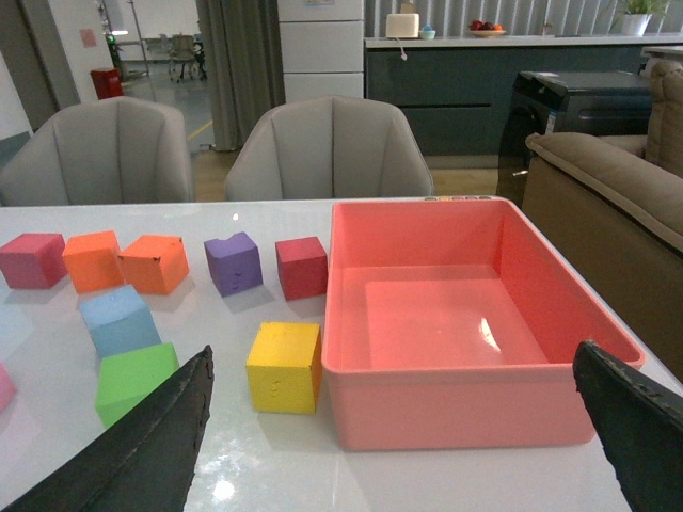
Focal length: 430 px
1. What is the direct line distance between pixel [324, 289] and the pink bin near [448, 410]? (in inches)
Roughly 10.7 in.
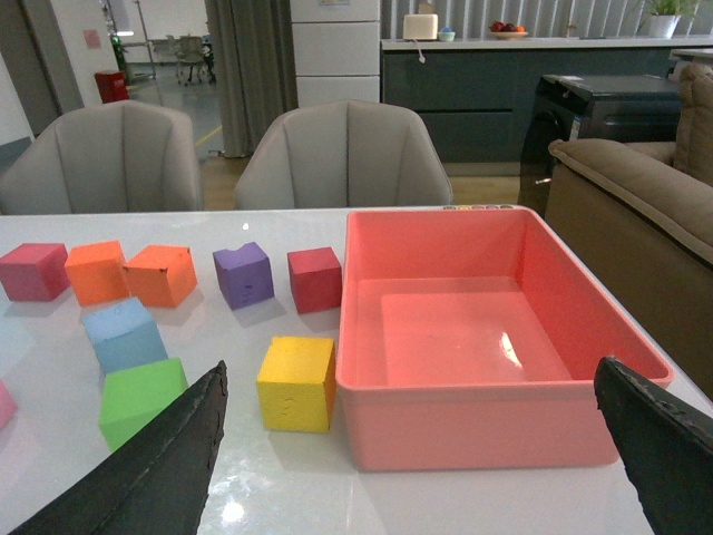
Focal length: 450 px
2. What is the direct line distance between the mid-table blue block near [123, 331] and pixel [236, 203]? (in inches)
Roughly 21.2 in.
